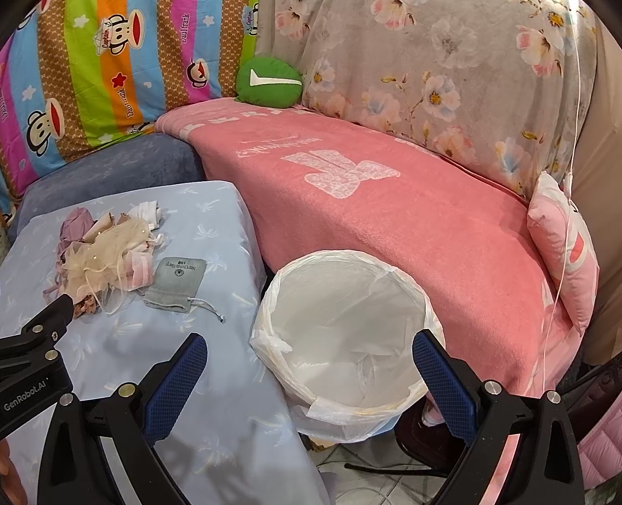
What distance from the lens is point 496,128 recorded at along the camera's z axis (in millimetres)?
628

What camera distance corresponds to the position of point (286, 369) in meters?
0.24

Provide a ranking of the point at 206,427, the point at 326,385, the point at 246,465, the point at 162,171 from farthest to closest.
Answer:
the point at 162,171, the point at 326,385, the point at 206,427, the point at 246,465

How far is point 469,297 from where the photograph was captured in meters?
0.33

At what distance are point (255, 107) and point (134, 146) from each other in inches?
22.84

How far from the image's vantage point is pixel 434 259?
1.264 feet

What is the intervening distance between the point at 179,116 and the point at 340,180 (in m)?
0.83

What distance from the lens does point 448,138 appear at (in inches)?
31.22

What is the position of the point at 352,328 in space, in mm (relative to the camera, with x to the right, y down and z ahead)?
(81, 147, 472)

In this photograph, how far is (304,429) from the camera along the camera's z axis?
0.845ft

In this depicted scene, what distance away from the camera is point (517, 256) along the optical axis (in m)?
0.43

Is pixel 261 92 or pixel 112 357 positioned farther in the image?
pixel 261 92

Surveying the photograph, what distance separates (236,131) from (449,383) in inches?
33.61

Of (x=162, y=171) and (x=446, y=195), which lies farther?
(x=162, y=171)

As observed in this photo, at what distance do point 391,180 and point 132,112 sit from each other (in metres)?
1.06

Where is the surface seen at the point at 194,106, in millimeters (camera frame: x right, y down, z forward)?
(-543, -698, 965)

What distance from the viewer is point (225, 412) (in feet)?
0.69

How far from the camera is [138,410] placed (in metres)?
0.06

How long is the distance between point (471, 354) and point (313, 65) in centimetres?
129.8

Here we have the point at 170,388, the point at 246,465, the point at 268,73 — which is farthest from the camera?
the point at 268,73

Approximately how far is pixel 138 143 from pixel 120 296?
2.799 feet

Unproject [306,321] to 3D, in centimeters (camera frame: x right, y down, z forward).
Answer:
(-0.9, 12.9, 46.7)

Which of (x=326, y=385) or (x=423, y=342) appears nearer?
(x=423, y=342)
